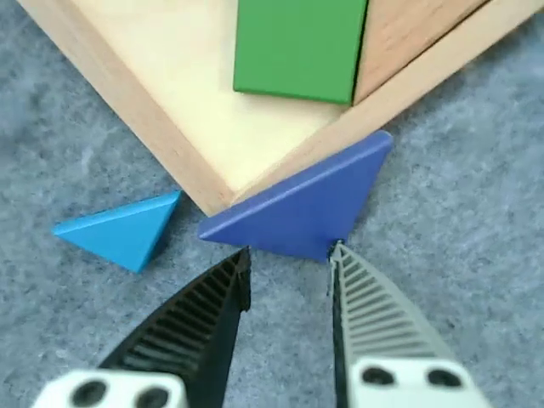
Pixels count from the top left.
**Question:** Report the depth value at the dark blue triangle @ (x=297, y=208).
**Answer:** 12.1 cm

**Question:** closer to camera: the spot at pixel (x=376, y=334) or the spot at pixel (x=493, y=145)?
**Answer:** The spot at pixel (x=376, y=334)

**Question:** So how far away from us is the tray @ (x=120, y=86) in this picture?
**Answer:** 11.9 cm

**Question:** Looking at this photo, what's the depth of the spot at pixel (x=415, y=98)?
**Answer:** 11.4 cm

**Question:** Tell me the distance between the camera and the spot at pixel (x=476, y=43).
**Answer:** 10.8 cm

